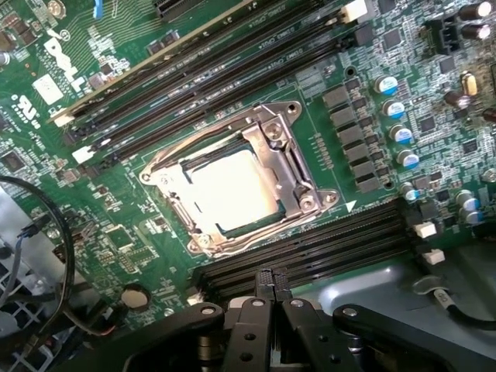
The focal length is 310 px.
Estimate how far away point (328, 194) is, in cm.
17.8
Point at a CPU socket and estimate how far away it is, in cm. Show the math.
Location: (236, 182)
Opposite edges: (213, 125), (263, 240)
Size in the image = √((263 - 213)² + (240 - 125)²) = 125 px
Actual size ≈ 7.6 cm
Distance from the camera = focal length · actual size / size in the image = 310 · 7.6 / 125 = 18.8 cm
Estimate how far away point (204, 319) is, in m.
0.10
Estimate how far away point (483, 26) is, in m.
0.12
